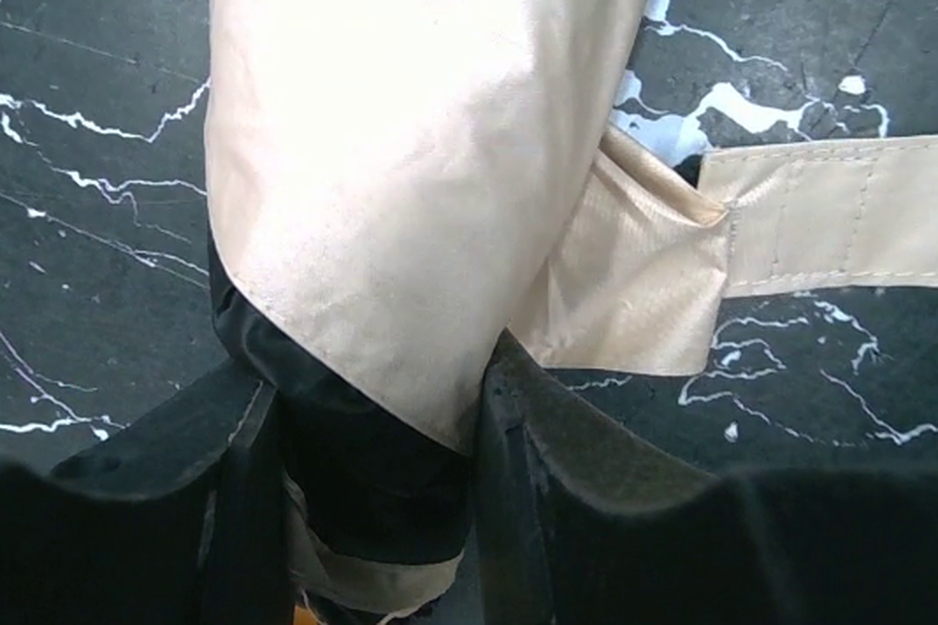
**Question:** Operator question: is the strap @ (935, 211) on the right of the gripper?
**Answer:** yes

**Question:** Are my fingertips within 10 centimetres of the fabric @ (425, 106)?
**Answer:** yes

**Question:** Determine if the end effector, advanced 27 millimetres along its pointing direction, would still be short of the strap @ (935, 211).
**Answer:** no

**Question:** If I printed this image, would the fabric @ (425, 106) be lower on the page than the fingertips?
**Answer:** no

